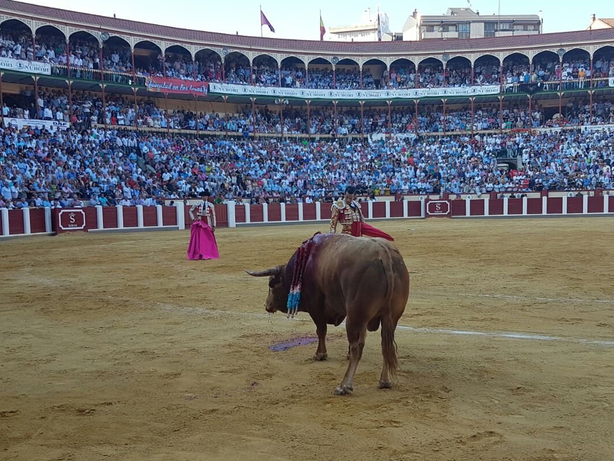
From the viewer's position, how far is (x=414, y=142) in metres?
34.2

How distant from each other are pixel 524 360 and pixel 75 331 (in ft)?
13.2

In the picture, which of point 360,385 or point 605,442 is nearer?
point 605,442

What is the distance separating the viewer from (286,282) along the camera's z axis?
4.64 metres

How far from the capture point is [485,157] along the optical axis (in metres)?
31.9

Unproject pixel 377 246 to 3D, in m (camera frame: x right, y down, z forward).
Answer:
(0.47, 0.11, 3.94)

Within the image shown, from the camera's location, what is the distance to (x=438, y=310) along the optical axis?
6.32m

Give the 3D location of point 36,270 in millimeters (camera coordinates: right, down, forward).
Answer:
(-4697, 698, 10710)

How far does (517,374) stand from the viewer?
394 centimetres

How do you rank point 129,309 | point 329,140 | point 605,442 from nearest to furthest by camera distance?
point 605,442, point 129,309, point 329,140

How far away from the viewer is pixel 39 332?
571 cm

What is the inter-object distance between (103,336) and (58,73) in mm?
25819

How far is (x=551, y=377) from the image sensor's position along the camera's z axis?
3.84 meters

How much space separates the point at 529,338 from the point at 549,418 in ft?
6.14

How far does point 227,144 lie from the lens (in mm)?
31561

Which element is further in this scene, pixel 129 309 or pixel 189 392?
pixel 129 309

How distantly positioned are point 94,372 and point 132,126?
1091 inches

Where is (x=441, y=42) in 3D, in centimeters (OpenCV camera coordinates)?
(815, -1137, 3551)

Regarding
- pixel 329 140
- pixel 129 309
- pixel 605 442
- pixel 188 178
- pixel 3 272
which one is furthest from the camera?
pixel 329 140

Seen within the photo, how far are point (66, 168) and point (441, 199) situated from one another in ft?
54.8

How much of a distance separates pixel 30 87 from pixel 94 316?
2645 centimetres

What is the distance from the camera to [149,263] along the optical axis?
11471 mm
